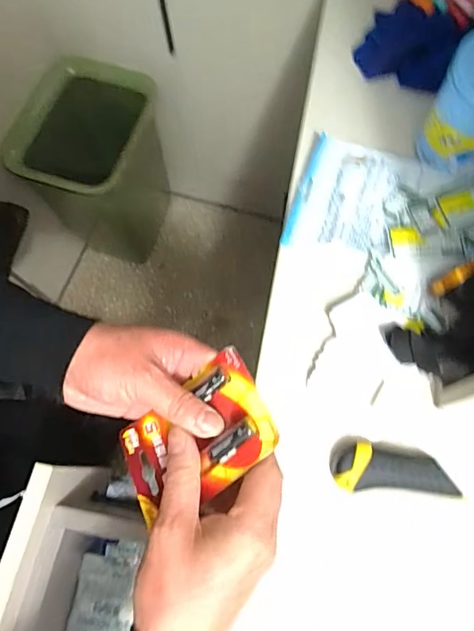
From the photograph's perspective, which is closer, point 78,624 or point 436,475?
point 436,475

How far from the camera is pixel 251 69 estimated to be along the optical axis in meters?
0.911

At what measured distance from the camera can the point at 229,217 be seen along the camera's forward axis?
142.1cm

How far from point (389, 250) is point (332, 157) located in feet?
0.429

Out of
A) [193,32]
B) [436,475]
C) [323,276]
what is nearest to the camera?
[436,475]

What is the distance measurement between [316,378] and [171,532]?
0.191m

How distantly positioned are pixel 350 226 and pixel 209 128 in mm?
777

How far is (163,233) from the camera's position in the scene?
142.1 centimetres

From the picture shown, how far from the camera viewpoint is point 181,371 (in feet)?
1.107

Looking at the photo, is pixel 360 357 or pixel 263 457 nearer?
pixel 263 457

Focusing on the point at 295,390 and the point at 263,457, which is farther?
the point at 295,390

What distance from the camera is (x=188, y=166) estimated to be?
4.174 feet

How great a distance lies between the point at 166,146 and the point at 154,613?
1.140m

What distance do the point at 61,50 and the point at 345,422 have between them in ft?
3.069

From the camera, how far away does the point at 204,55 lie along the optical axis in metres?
0.895

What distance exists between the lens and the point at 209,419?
0.319m

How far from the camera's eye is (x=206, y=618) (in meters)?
0.260

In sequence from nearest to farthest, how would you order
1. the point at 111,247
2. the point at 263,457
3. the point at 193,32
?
the point at 263,457 < the point at 193,32 < the point at 111,247

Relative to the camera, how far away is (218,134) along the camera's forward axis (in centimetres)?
114.0

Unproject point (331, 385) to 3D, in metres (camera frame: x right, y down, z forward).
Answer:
(0.087, 0.063, 0.413)

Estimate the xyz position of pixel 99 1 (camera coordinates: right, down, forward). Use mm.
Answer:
(-257, -585, 804)

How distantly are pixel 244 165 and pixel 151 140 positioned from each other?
0.260 metres

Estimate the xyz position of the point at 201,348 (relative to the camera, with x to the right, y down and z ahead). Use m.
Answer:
(-0.026, 0.024, 0.340)
